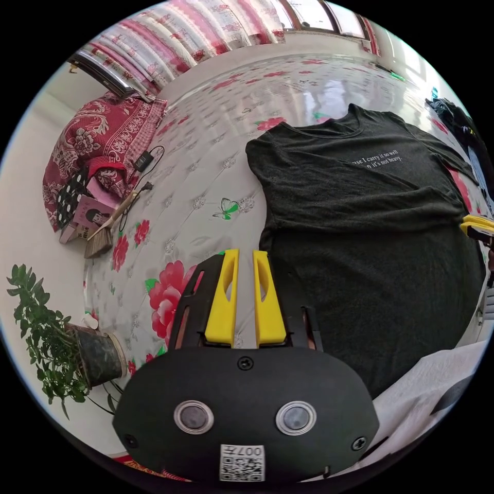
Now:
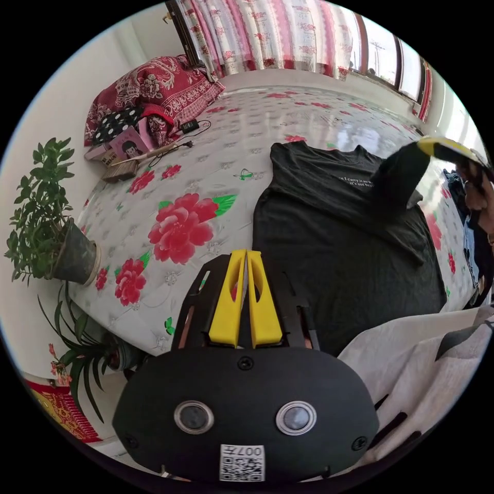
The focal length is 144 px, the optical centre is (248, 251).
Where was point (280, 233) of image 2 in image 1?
[314, 297]
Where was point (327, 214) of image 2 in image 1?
[367, 237]
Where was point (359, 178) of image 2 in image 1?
[378, 153]
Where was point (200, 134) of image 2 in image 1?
[157, 166]
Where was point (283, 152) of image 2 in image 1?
[264, 151]
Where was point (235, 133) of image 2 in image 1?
[194, 147]
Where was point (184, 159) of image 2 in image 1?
[150, 208]
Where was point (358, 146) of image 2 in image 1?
[350, 105]
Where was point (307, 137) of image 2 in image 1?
[282, 115]
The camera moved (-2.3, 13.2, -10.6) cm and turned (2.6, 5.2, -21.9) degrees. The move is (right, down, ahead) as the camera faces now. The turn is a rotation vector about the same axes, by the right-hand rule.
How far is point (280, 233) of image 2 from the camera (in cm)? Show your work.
Same point in image 1: (314, 297)
Lens distortion: too large to triangulate
Depth ~ 28.5 cm
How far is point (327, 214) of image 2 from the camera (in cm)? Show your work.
Same point in image 1: (367, 237)
Lens distortion: too large to triangulate
Depth ~ 28.6 cm
